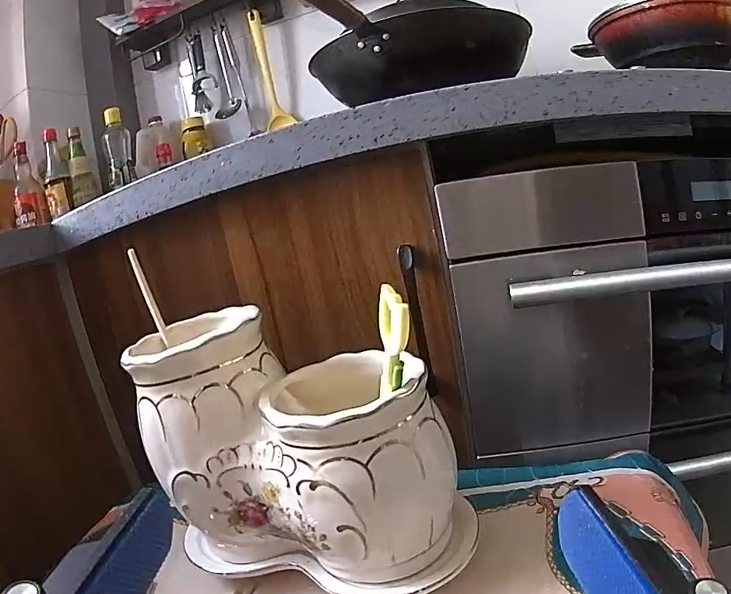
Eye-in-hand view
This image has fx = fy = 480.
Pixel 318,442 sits 18.9 cm from the camera.
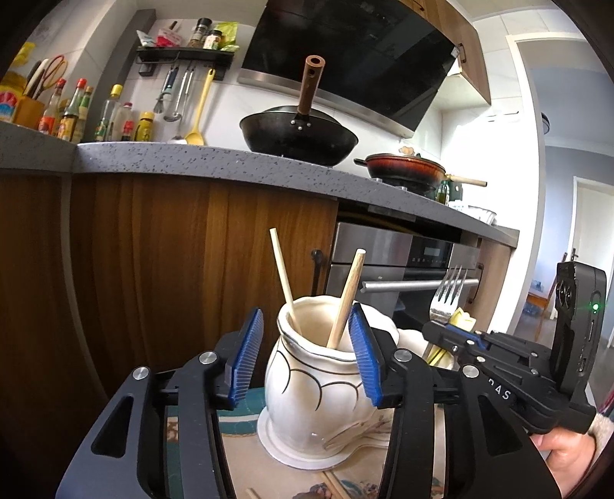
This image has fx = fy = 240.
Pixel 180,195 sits 29.8 cm from the camera.
